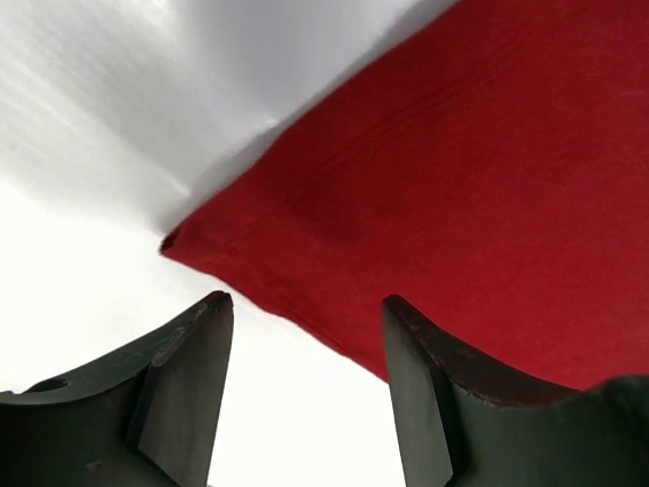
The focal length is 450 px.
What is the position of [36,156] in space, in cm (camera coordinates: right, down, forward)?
(-9.0, -2.7, 13.9)

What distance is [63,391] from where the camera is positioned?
0.071 metres

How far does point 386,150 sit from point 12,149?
0.379ft

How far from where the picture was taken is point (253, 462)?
32.9cm

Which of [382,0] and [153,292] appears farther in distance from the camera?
[153,292]

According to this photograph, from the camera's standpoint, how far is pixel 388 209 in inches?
6.12

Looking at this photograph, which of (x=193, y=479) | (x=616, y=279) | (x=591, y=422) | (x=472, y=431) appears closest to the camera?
(x=591, y=422)

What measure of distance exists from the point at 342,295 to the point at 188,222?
6.7cm

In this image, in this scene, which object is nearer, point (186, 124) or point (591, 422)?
point (591, 422)

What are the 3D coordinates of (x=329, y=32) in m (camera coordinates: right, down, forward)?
(0.001, -0.054, 0.116)

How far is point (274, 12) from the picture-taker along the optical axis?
112 millimetres

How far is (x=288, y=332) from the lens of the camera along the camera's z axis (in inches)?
8.30

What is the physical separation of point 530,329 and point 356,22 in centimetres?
16.5

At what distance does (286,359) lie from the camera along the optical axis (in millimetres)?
228

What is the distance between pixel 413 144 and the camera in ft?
0.451

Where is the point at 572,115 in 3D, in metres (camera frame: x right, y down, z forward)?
(0.072, -0.037, 0.130)

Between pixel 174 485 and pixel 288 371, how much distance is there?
0.474 feet

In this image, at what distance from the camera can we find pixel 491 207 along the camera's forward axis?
15.6 centimetres

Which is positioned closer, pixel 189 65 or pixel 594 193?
pixel 189 65

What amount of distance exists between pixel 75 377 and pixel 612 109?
150 millimetres

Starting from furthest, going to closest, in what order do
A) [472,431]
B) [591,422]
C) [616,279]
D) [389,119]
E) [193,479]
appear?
[616,279] → [389,119] → [193,479] → [472,431] → [591,422]

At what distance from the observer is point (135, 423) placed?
0.247 ft

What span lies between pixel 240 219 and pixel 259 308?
5.2 centimetres
